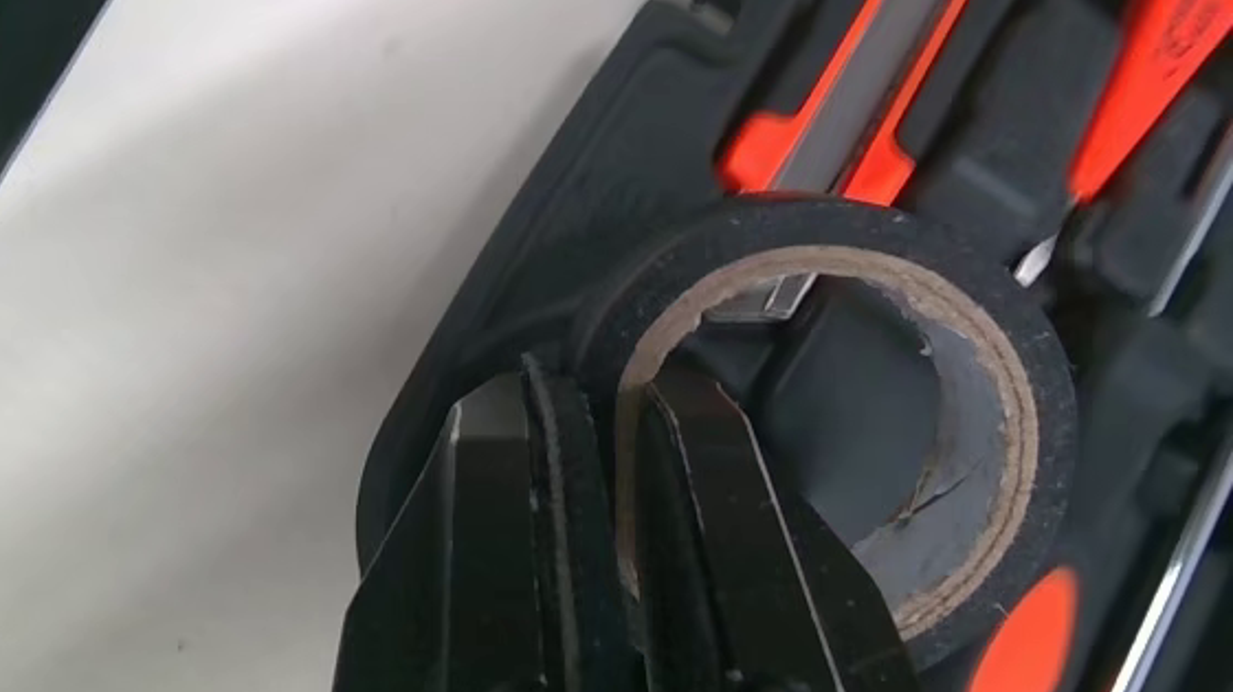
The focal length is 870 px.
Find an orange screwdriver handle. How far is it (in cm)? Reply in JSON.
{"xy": [1181, 14], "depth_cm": 14.8}
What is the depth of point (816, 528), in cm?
6.8
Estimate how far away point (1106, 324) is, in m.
0.137
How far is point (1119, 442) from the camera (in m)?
0.131
